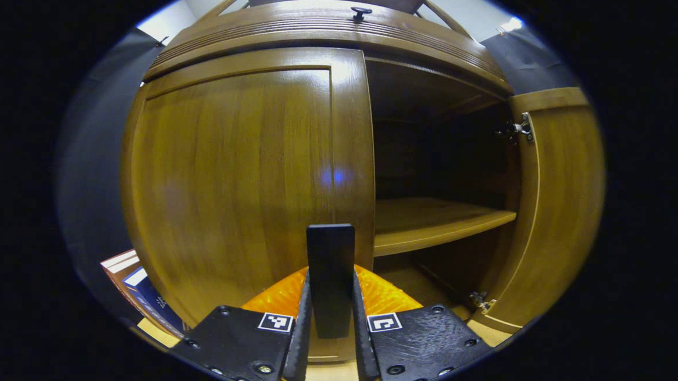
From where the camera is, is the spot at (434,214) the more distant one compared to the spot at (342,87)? yes
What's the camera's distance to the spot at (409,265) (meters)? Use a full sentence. The spot at (409,265) appears at a camera distance of 0.537 metres.
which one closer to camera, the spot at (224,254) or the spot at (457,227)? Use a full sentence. Between the spot at (224,254) and the spot at (457,227), the one that comes first in depth is the spot at (224,254).
